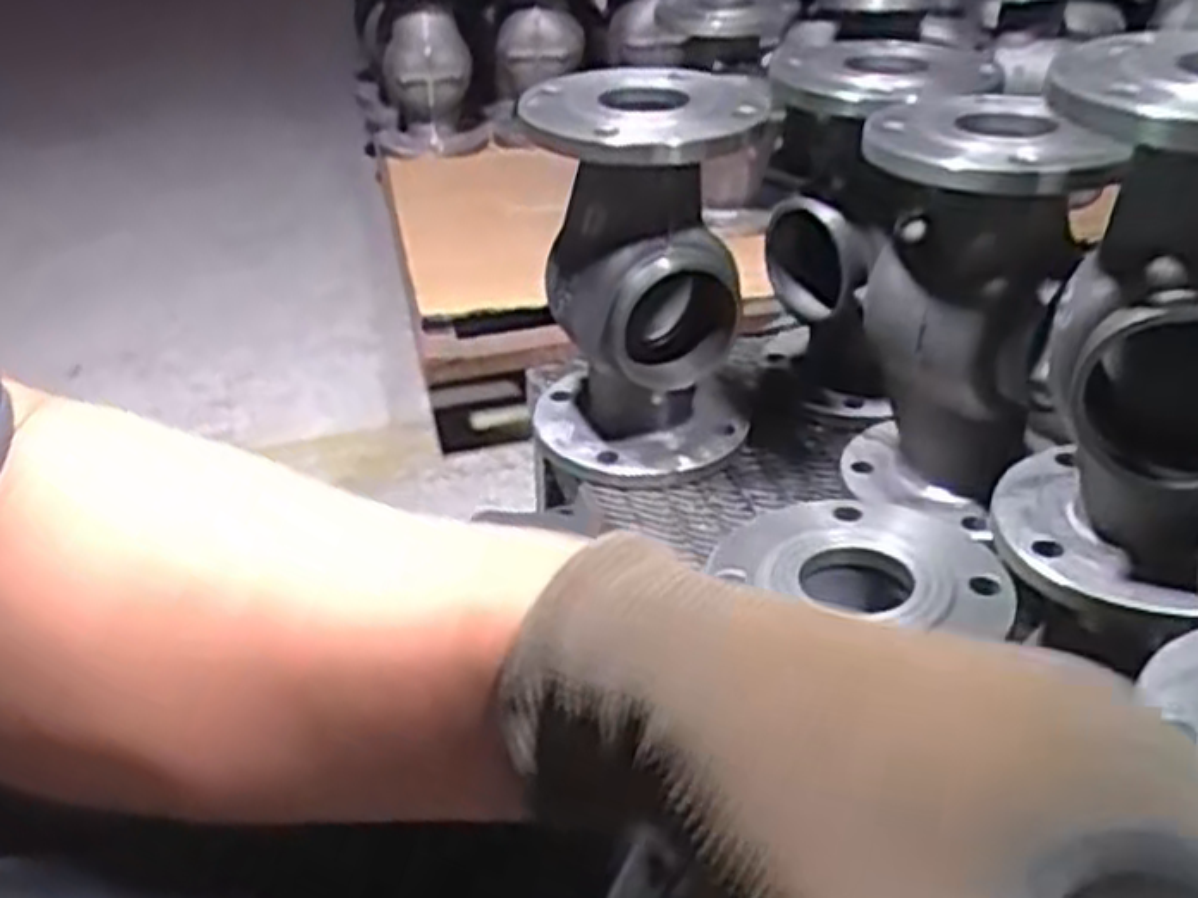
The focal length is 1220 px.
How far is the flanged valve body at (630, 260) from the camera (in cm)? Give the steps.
Opposite edges: (641, 66), (661, 484)
Physical span ≈ 32.2 cm
Span in the image = sqrt((661 - 641)^2 + (484 - 66)^2) = 418 px
Depth = focal length * physical span / span in the image = 1220 * 32.2 / 418 = 94.0 cm
